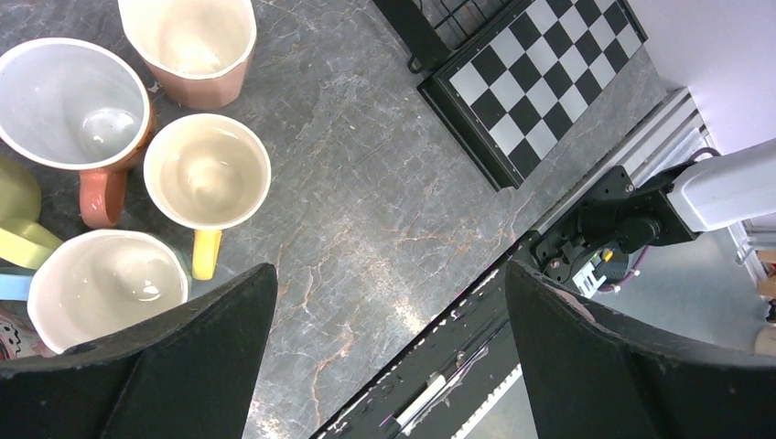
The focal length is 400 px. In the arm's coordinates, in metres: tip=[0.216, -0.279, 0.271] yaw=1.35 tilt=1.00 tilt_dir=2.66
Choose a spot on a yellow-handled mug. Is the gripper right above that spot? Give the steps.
Yellow-handled mug: at (17, 223)
Going straight down, the gripper lands at: (294, 256)
Gap right in the image ~ -0.189 m
Gap up in the image ~ 0.026 m
Image right, in the arm's axes = (cos(yaw), sin(yaw)) = (cos(1.35), sin(1.35)) = (0.219, 0.976)
Image up, in the arm's axes = (-sin(yaw), cos(yaw)) = (-0.976, 0.219)
Move = gap right * image right + gap up * image up = -0.189 * (0.219, 0.976) + 0.026 * (-0.976, 0.219) = (-0.067, -0.179) m
Target = tip + move = (0.216, -0.279) + (-0.067, -0.179) = (0.149, -0.458) m
Distance to move = sqrt((-0.067)**2 + (-0.179)**2) = 0.191 m
Lined up (within 0.02 m)? 0.191 >= 0.02, so no
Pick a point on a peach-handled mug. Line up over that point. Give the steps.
Peach-handled mug: at (76, 123)
Going straight down, the gripper lands at: (294, 256)
Gap right in the image ~ -0.176 m
Gap up in the image ~ 0.109 m
Image right, in the arm's axes = (cos(yaw), sin(yaw)) = (cos(1.35), sin(1.35)) = (0.219, 0.976)
Image up, in the arm's axes = (-sin(yaw), cos(yaw)) = (-0.976, 0.219)
Move = gap right * image right + gap up * image up = -0.176 * (0.219, 0.976) + 0.109 * (-0.976, 0.219) = (-0.145, -0.148) m
Target = tip + move = (0.216, -0.279) + (-0.145, -0.148) = (0.071, -0.427) m
Distance to move = sqrt((-0.145)**2 + (-0.148)**2) = 0.207 m
Lined up before moving (within 0.02 m)? 0.207 >= 0.02, so no
